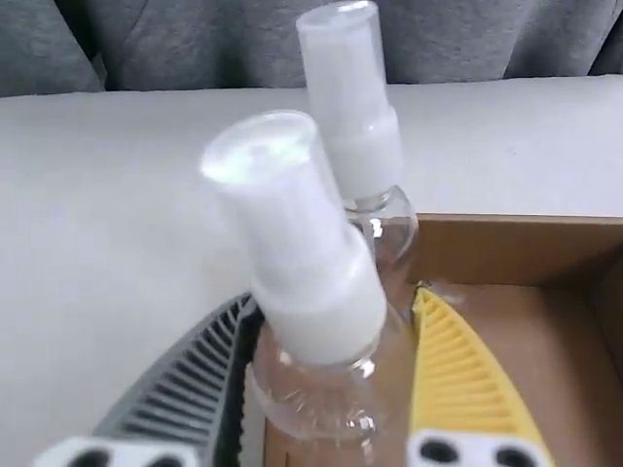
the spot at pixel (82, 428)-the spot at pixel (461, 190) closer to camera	the spot at pixel (82, 428)
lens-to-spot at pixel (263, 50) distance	30.3 cm
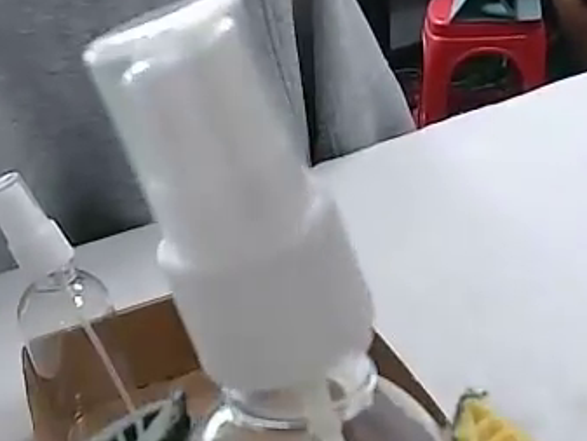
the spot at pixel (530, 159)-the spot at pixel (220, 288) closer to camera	the spot at pixel (220, 288)
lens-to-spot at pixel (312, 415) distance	13.4 cm
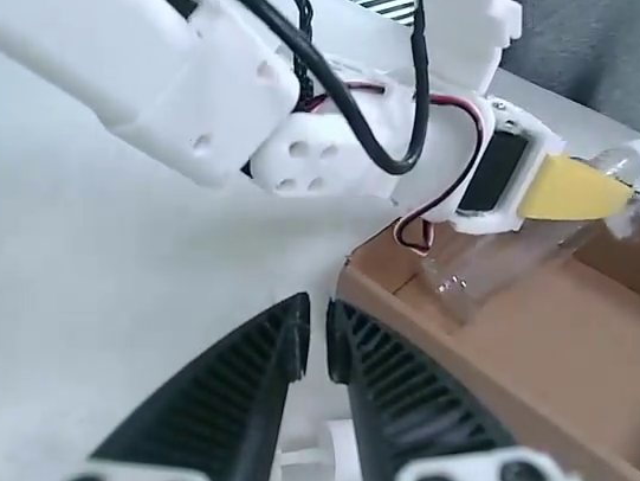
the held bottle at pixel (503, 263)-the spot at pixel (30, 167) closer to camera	the held bottle at pixel (503, 263)
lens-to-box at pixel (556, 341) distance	26.5 cm
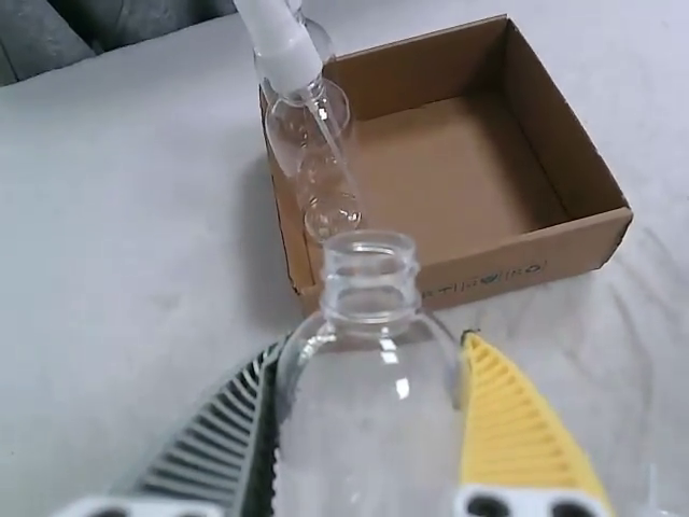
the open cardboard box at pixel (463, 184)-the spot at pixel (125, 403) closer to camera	the spot at pixel (125, 403)
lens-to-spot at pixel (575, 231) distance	21.2 cm
